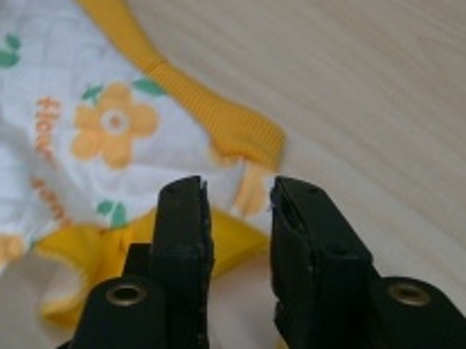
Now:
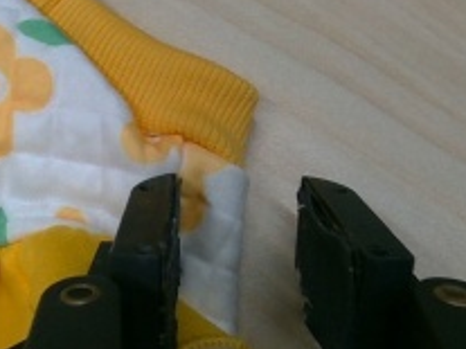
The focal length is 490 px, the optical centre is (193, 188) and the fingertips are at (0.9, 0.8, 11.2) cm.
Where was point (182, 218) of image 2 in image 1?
[213, 219]
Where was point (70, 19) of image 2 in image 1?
[164, 79]
